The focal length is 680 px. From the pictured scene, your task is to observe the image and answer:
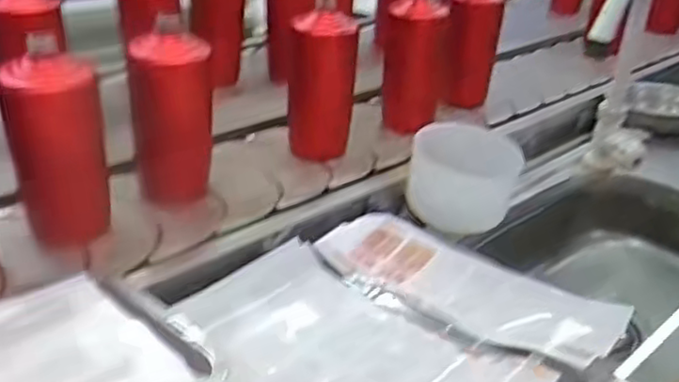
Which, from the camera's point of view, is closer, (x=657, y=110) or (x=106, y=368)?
(x=106, y=368)

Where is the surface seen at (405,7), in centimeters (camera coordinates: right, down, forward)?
(8.6, -23.4, 86.2)

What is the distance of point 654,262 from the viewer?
32.60 inches

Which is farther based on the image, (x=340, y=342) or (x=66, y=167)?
(x=66, y=167)

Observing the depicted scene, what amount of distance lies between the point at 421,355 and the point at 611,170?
0.478m

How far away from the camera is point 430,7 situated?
0.882 meters

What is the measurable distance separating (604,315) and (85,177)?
1.611 feet

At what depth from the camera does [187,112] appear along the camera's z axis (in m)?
0.704

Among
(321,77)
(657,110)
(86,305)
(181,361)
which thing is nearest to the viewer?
(181,361)

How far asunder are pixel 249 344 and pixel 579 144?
22.18 inches

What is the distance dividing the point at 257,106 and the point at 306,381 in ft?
2.178

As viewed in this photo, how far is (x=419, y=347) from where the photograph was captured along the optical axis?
1.882 ft

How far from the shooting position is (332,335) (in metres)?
0.586

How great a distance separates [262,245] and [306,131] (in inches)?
8.52

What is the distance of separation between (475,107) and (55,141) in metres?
0.616

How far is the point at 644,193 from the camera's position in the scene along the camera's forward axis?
873 mm

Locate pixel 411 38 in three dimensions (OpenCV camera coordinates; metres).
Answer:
(0.097, -0.203, 0.902)

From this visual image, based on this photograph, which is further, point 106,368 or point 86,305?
point 86,305

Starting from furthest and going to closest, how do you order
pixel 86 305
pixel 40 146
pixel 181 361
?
pixel 40 146, pixel 86 305, pixel 181 361

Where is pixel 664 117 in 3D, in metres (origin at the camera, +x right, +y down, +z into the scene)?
(0.500, -0.113, 1.017)

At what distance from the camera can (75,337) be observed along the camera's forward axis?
0.522 m

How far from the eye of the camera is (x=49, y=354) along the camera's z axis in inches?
20.04

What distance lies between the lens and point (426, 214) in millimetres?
750
